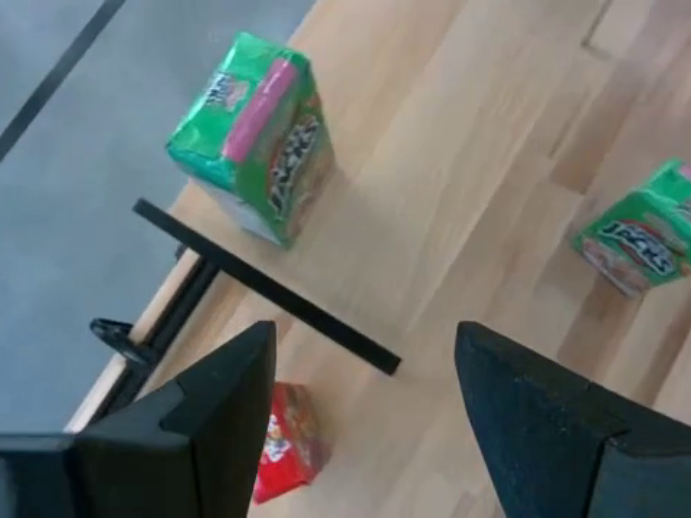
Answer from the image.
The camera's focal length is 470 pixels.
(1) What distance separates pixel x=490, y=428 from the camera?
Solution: 8.9 cm.
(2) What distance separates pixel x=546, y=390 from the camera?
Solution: 7.2 cm.
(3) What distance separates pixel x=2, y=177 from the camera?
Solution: 154.6 cm.
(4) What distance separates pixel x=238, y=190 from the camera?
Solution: 22.0 cm.
